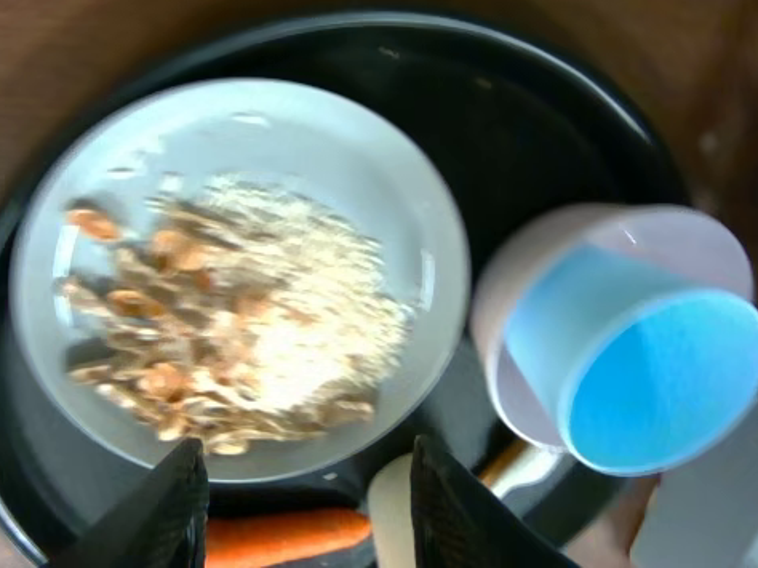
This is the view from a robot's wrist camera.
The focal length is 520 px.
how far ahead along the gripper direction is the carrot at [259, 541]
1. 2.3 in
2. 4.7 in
2
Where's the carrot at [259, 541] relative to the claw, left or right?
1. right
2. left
2
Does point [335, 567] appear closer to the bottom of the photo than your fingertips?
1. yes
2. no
1
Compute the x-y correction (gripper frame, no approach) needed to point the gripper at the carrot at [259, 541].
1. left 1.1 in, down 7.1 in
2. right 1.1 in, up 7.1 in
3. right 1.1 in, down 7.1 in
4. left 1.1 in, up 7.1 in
1
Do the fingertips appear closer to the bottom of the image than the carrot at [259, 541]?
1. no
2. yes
1
